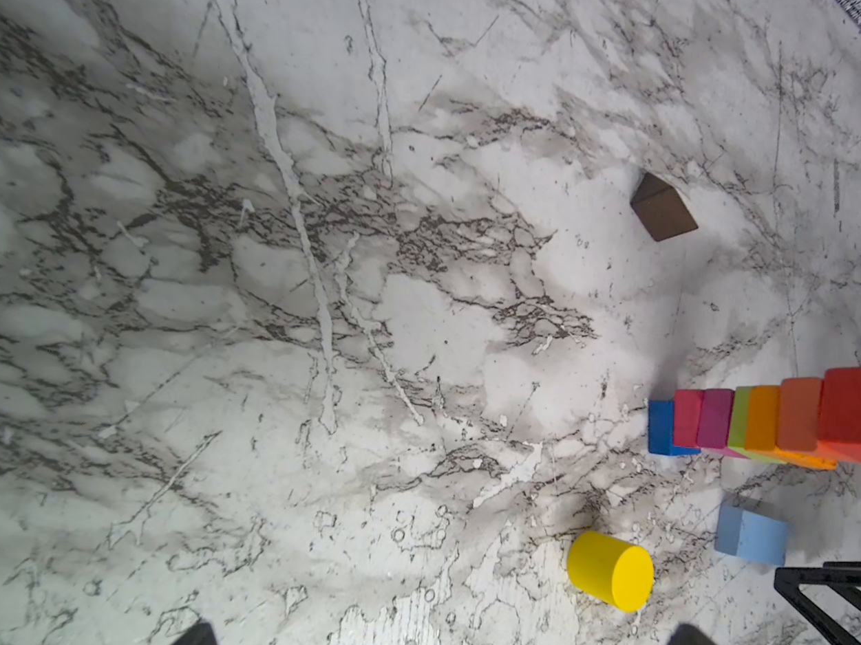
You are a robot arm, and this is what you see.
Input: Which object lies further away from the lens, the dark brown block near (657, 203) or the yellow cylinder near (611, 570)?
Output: dark brown block
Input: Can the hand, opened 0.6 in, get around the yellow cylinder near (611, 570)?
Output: no
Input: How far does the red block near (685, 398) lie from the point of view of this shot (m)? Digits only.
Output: 0.257
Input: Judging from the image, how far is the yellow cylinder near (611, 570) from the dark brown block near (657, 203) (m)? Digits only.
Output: 0.186
